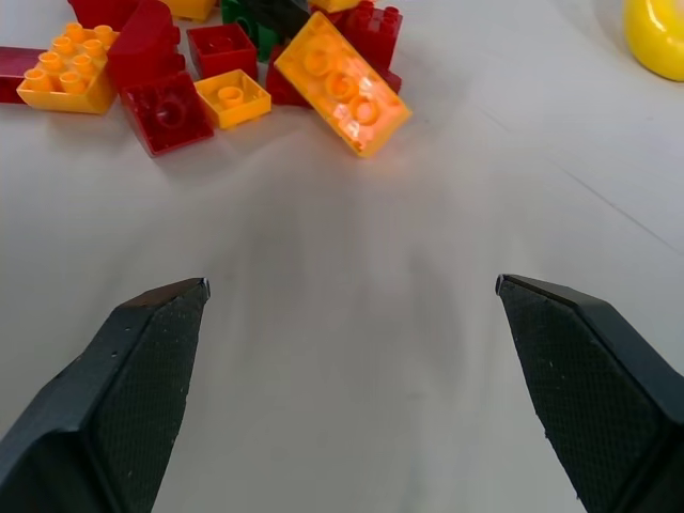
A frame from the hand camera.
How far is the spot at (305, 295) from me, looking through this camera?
About 16.7 cm.

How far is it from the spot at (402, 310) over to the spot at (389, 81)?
That's roughly 13.1 cm.

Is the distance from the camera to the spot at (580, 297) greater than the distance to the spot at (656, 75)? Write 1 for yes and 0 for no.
0

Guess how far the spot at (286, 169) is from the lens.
Approximately 20.6 cm.

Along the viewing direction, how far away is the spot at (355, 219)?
The spot at (355, 219) sits about 19.4 cm away.

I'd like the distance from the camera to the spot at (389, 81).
The camera is 22.8 cm from the spot at (389, 81).

